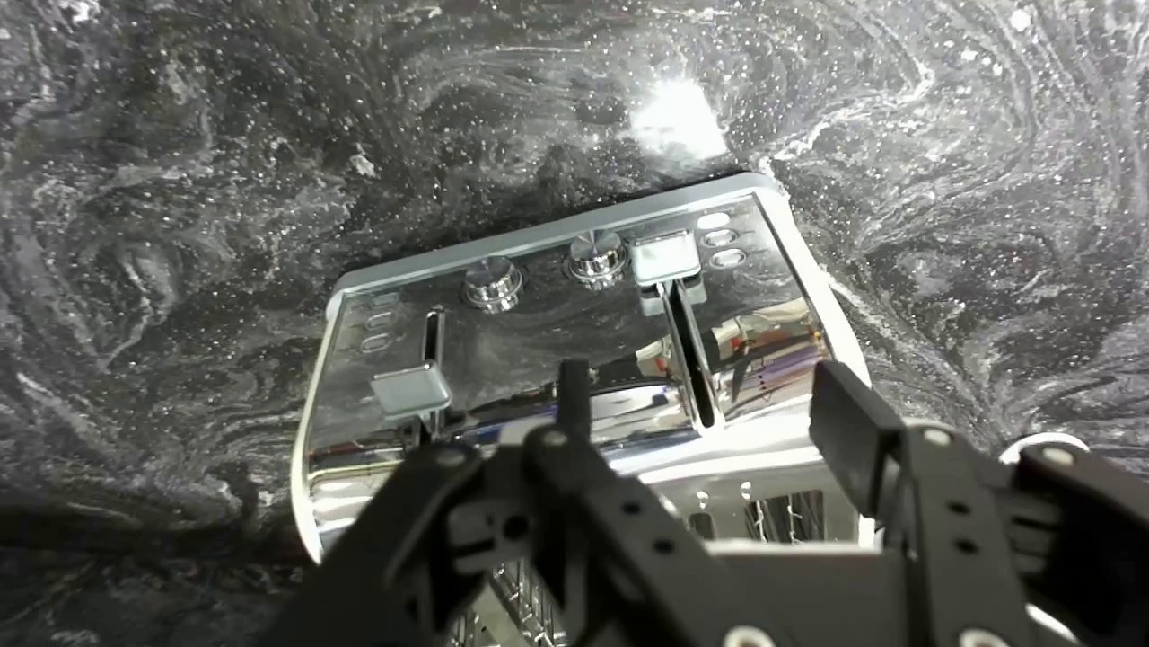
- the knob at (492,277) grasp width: 2.9 centimeters
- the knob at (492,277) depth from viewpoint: 33.6 centimeters
